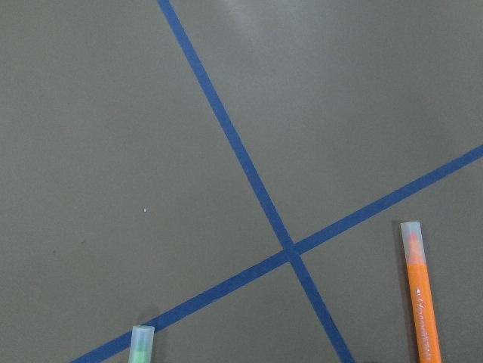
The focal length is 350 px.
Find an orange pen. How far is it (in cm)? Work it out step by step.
Position in the image: (422, 303)
Endpoints: (410, 294), (431, 291)
Apparent size = √((431 − 410)² + (294 − 291)²) = 21 px
True size ≈ 1.7 cm
Depth = focal length × true size / apparent size = 350 × 1.7 / 21 = 28.3 cm
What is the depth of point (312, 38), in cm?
33.9
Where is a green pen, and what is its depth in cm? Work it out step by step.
Position in the image: (141, 344)
Endpoints: (131, 343), (152, 345)
Apparent size = √((152 − 131)² + (345 − 343)²) = 21 px
True size ≈ 1.6 cm
Depth = focal length × true size / apparent size = 350 × 1.6 / 21 = 26.7 cm
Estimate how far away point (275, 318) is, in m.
0.28
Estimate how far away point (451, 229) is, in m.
0.31
